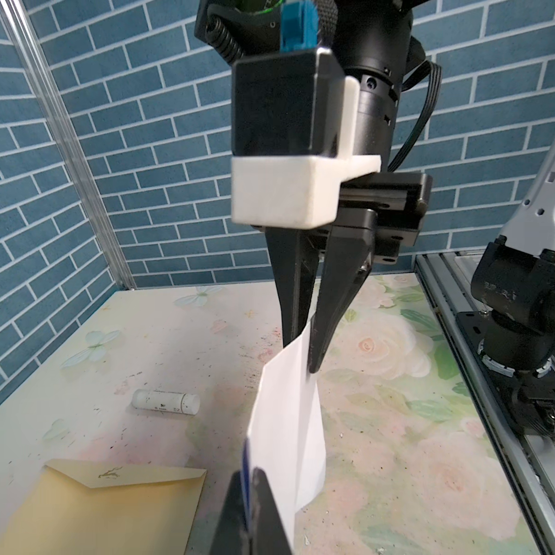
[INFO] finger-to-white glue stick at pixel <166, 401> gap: 365 mm
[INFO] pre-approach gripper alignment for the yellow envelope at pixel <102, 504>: 160 mm left, then 262 mm down
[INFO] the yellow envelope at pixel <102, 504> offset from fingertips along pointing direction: 162 mm
